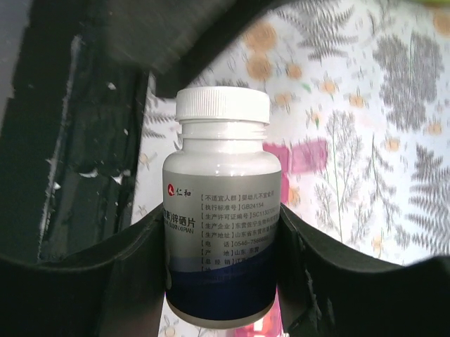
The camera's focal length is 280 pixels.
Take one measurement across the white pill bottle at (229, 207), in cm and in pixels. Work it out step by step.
Actual span ≈ 4.6 cm
Edges: (164, 207), (279, 207)
Span in pixels = 279 - 164 = 115 px
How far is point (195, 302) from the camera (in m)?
0.10
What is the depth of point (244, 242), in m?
0.10
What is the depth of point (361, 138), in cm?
29.7
